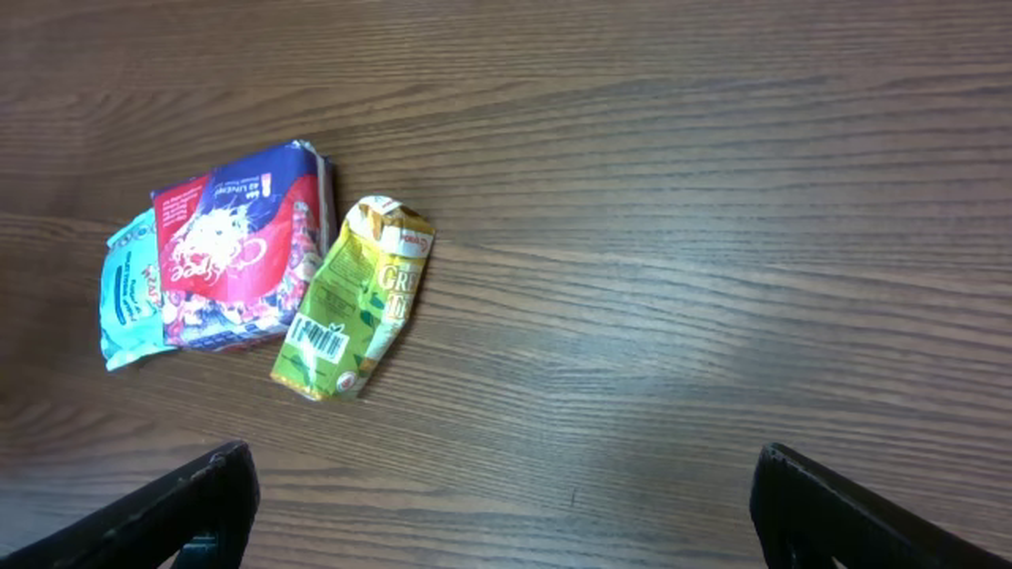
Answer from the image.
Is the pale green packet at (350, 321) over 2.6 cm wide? Yes.
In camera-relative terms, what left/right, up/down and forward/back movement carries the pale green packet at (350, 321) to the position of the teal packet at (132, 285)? 18.6 cm left, 2.3 cm up and 6.1 cm forward.
